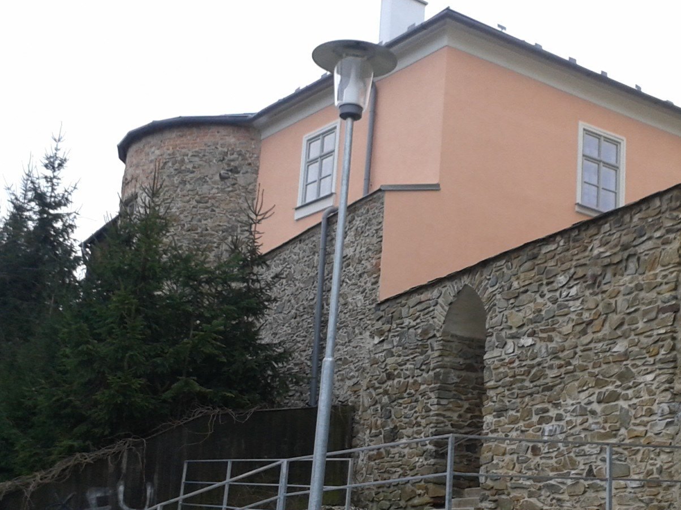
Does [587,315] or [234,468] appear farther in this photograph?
[234,468]

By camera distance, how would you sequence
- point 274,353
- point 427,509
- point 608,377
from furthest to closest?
point 274,353
point 427,509
point 608,377

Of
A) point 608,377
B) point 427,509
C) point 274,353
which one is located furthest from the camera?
point 274,353

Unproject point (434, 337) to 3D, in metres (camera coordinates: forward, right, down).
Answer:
(14.46, 1.31, 1.16)

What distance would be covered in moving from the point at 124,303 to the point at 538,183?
7.59 metres

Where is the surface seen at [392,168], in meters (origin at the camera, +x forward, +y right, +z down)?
(17.97, 0.91, -1.49)

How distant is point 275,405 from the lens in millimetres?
16228

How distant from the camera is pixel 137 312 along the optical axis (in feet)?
50.0

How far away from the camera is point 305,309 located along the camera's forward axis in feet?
60.3

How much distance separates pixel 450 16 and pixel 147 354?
743 centimetres

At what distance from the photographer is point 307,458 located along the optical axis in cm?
874

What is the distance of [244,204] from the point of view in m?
22.6

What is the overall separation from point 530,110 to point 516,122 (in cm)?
50

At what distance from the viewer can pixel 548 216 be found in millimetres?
18286

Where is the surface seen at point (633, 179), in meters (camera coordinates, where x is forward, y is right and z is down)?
(19.76, 5.64, -1.46)

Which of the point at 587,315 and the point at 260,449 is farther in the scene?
the point at 260,449

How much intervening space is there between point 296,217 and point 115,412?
680cm

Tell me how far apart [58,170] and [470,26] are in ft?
34.1

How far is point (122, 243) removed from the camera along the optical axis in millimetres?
16516

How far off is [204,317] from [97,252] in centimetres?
208

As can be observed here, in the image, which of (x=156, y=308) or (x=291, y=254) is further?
(x=291, y=254)

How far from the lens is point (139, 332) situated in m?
15.0

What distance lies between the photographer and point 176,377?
1538 centimetres
